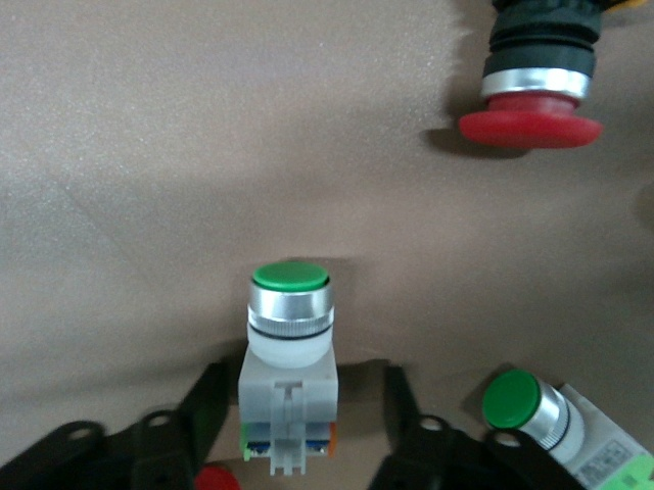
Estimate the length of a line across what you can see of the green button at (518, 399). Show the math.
Actual size ≈ 2.2 cm
Edges: (483, 399), (540, 399)
Size in the image = 540 − 483 = 57 px
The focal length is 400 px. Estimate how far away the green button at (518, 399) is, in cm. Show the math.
Distance = focal length × actual size ÷ size in the image = 400 × 2.2 ÷ 57 = 15.4 cm
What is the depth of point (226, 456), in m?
0.163
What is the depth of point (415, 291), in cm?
15.0
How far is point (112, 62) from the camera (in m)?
0.123
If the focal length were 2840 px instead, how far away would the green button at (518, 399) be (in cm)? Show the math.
Distance = focal length × actual size ÷ size in the image = 2840 × 2.2 ÷ 57 = 109.6 cm
